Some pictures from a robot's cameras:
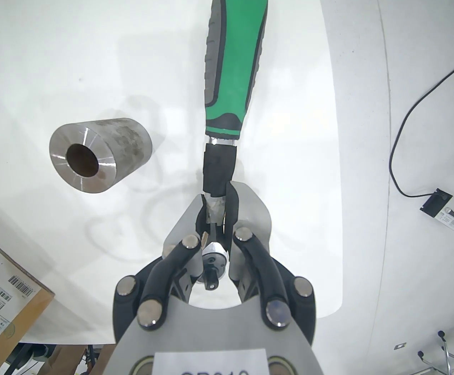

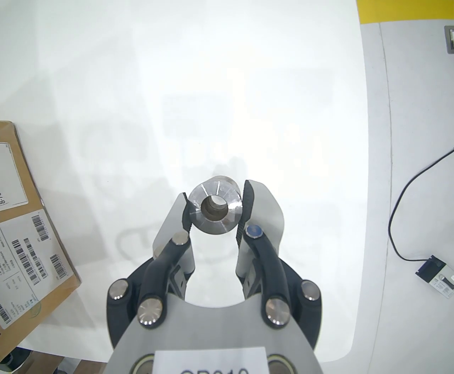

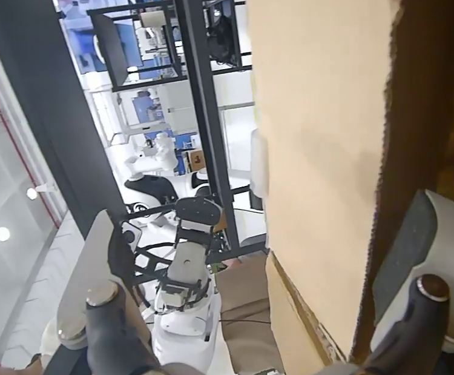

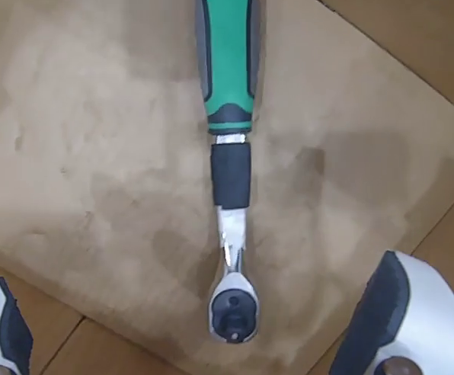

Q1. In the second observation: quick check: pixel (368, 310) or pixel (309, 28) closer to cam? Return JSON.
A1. {"value": "pixel (309, 28)"}

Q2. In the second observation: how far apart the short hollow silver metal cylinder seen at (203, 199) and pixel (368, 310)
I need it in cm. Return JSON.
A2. {"value_cm": 137.4}

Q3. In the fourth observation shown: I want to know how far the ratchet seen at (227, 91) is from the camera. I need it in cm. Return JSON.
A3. {"value_cm": 17.8}

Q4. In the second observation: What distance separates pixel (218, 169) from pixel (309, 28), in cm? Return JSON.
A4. {"value_cm": 15.7}

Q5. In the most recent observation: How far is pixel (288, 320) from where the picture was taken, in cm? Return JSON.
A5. {"value_cm": 22.6}

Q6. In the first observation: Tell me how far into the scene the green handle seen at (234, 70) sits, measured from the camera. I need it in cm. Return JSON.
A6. {"value_cm": 8.7}

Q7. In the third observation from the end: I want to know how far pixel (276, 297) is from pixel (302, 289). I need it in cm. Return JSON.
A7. {"value_cm": 1.5}

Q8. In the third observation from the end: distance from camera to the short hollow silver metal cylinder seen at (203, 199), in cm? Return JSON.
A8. {"value_cm": 11.5}

